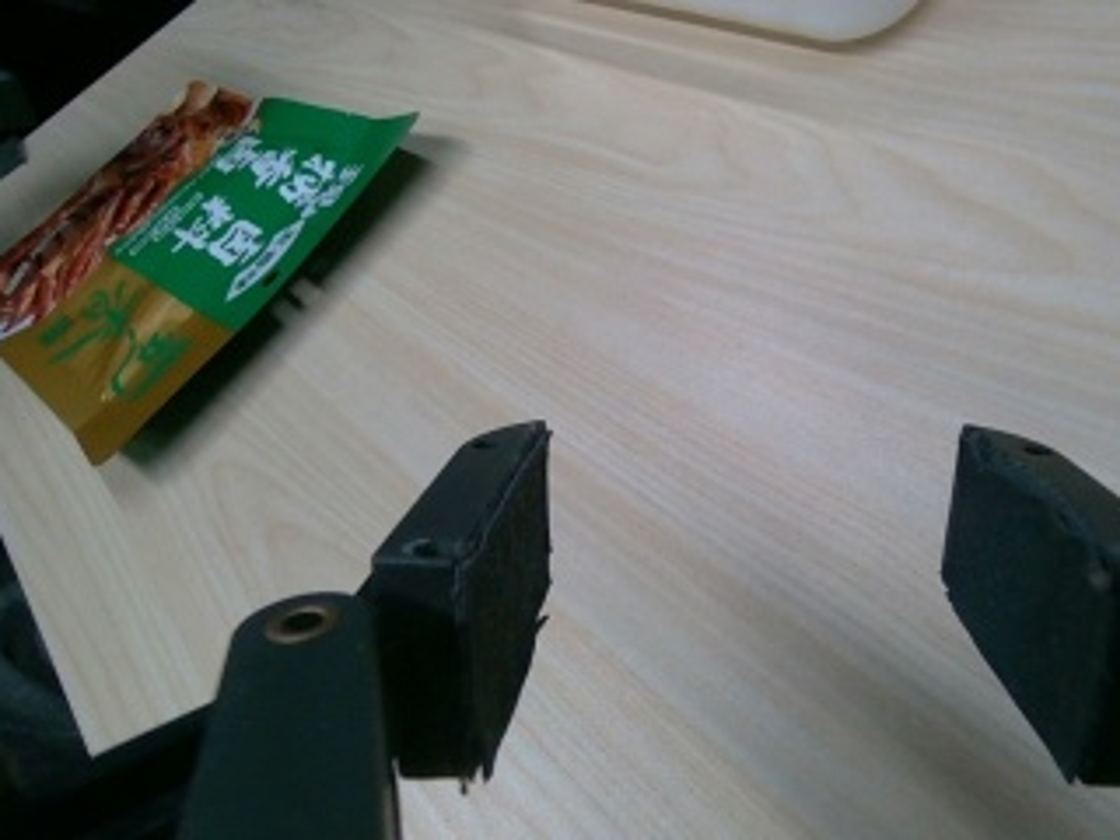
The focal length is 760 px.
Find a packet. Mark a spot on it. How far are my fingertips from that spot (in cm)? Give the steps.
Where the fingertips would meet: pixel (734, 464), depth ≈ 11.2 cm
Packet: pixel (120, 292), depth ≈ 30.9 cm
Ahead = object depth − fingertip depth = 30.9 − 11.2 = 19.7 cm
Right of the fingertips ≈ -23.5 cm
Down from the fingertips ≈ -5.9 cm
Distance = √(ahead² + right² + down²) = √(19.7² + (-23.5)² + (-5.9)²) = 31.2 cm
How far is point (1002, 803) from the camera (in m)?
0.13
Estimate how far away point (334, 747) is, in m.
0.05
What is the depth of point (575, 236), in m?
0.24
